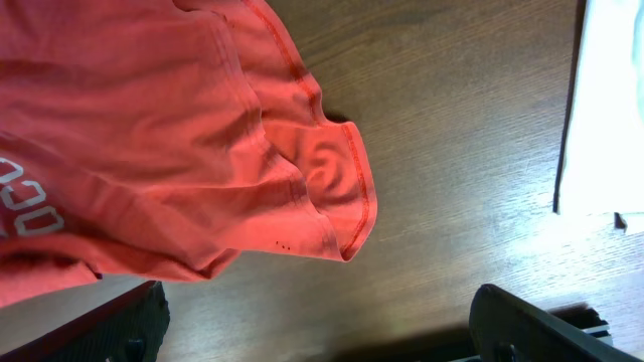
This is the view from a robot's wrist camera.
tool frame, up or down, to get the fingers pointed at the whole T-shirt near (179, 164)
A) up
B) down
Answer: B
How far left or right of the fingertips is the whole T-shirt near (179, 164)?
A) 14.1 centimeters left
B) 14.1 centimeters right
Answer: A
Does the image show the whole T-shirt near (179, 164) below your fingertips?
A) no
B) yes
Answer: A
